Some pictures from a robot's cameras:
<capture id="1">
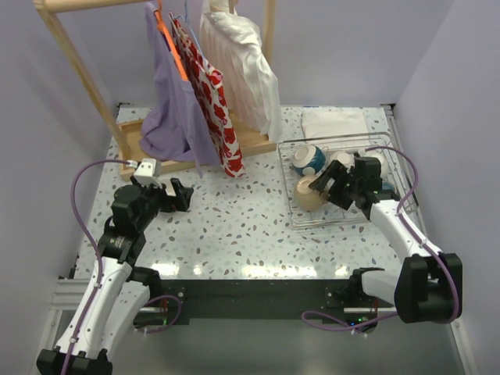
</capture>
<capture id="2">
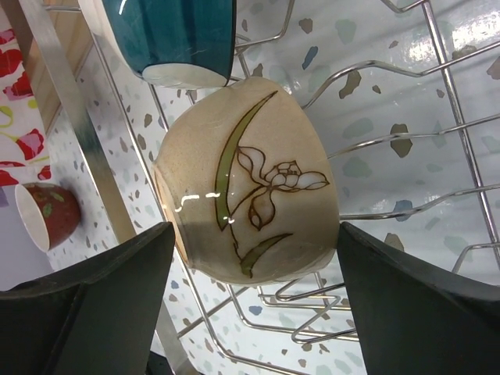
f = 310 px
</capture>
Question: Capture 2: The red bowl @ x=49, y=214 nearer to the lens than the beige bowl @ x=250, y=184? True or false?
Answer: False

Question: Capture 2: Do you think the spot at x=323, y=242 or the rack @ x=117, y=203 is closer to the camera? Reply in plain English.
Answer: Of the spot at x=323, y=242 and the rack @ x=117, y=203, nearest the camera position is the spot at x=323, y=242.

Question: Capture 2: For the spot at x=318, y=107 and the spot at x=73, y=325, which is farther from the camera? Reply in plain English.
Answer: Between the spot at x=318, y=107 and the spot at x=73, y=325, the object deeper in the scene is the spot at x=318, y=107.

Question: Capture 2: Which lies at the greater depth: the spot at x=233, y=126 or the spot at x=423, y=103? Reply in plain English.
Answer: In terms of distance to the camera, between the spot at x=233, y=126 and the spot at x=423, y=103 the larger belongs to the spot at x=423, y=103.

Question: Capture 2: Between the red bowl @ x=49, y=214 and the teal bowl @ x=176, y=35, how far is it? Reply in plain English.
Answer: The red bowl @ x=49, y=214 lies at a distance from the teal bowl @ x=176, y=35 of about 44.4 cm.

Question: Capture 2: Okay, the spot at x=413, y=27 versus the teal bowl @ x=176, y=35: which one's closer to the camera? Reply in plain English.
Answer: In the comparison between the spot at x=413, y=27 and the teal bowl @ x=176, y=35, the closer to the camera is the teal bowl @ x=176, y=35.

